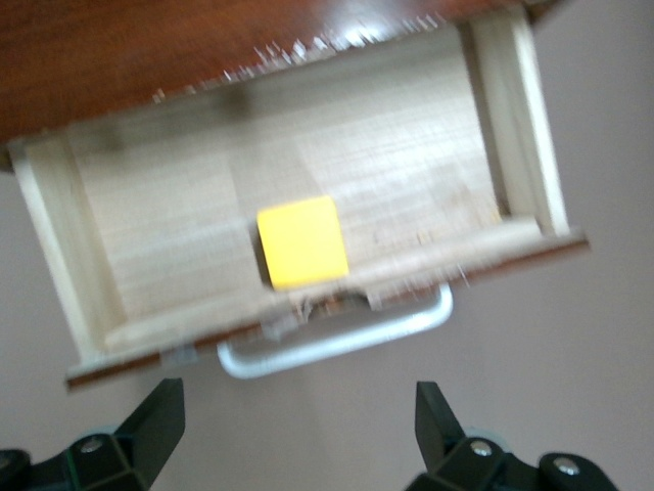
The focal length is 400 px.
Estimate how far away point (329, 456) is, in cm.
43.1
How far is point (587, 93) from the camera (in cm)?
42.8
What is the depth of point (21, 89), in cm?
20.2
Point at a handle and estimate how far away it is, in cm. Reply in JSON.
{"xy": [252, 358], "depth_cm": 28.0}
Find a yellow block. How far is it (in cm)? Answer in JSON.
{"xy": [300, 232], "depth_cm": 25.0}
